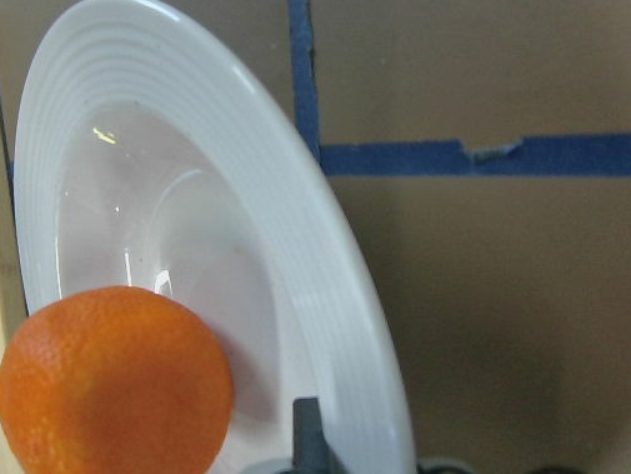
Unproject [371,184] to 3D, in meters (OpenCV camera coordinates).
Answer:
(0.017, -0.016, 0.176)

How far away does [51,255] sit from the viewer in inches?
9.69

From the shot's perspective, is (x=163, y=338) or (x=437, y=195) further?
(x=163, y=338)

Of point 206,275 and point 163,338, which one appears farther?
point 206,275

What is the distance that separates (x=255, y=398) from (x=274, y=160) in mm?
113

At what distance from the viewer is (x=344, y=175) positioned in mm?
182

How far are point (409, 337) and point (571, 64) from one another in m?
0.087

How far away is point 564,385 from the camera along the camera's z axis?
0.151 meters

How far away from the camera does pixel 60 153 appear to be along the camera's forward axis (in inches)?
8.56

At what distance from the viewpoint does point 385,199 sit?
6.83 inches

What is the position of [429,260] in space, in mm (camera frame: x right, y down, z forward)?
(33, 7, 168)

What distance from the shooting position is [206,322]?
0.714 ft

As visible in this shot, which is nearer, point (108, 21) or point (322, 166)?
point (108, 21)

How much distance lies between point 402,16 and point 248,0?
6.2 cm

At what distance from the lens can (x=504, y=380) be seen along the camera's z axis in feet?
0.527

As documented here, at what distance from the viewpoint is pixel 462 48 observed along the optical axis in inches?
5.99

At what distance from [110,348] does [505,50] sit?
0.452ft

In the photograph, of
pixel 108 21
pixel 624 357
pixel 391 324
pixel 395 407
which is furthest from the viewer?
pixel 391 324

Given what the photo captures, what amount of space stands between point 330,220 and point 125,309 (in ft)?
0.319

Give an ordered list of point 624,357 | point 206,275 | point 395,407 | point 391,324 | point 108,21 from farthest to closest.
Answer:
1. point 206,275
2. point 391,324
3. point 108,21
4. point 624,357
5. point 395,407

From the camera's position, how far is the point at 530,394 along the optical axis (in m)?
0.156

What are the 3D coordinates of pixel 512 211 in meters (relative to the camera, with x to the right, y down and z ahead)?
(0.051, -0.006, 0.151)
